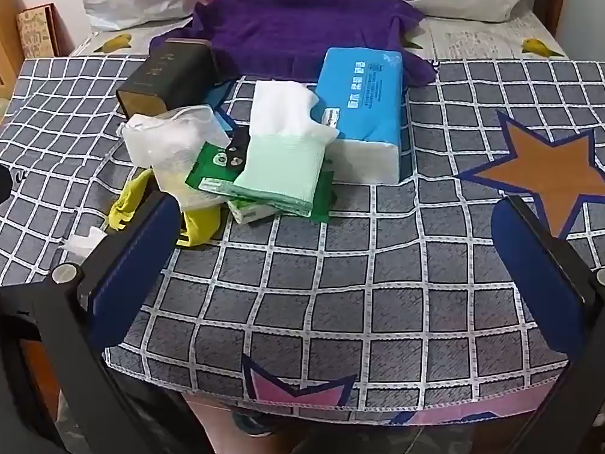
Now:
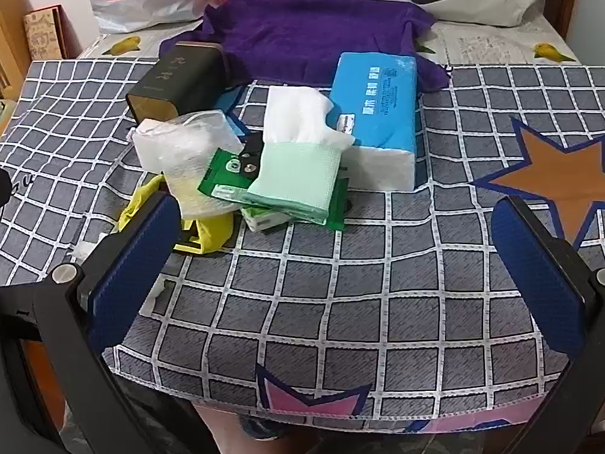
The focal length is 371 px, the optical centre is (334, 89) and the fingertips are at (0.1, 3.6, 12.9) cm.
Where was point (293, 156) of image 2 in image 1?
[279, 149]
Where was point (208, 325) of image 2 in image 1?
[195, 316]
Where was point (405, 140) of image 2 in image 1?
[390, 133]
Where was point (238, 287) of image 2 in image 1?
[225, 279]
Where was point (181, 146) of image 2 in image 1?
[169, 140]
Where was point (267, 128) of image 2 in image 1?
[253, 123]
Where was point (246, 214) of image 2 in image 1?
[232, 207]
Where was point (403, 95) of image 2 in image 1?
[388, 89]
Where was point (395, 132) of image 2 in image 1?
[379, 125]
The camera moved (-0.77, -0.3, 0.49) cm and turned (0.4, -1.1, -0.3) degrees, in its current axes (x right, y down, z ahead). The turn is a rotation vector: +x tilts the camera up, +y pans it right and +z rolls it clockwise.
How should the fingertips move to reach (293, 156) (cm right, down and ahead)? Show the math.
Match in image 1: (279, 149)
Lens distortion: small
With the camera's turn undone = (279, 149) rotated by (-0.4, 1.1, 0.3) degrees = (286, 151)
Disparity in x = 286 - 293 = -7 px, too small to triangulate
Depth by eye ≈ 30.4 cm
Right of the camera = (x - centre x) × depth / focal length = (293 - 334) × 30.4 / 371 = -3.4 cm
Down from the camera = (y - centre y) × depth / focal length = (156 - 89) × 30.4 / 371 = 5.5 cm
Offset = (right, down, depth) - fingertips = (-3.4, 5.5, 30.4) - (0.1, 3.6, 12.9) = (-3.5, 1.9, 17.5) cm
Would closing now pinch that exact spot? no
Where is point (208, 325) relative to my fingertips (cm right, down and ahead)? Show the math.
Match in image 1: (195, 316)
Lens distortion: too large to triangulate
Depth by eye ≈ 23.0 cm
Right of the camera ≈ -9.7 cm
Down from the camera ≈ 18.0 cm
Offset = (right, down, depth) - fingertips = (-9.7, 18.0, 23.0) - (0.1, 3.6, 12.9) = (-9.8, 14.4, 10.1) cm
Would closing now pinch that exact spot? no
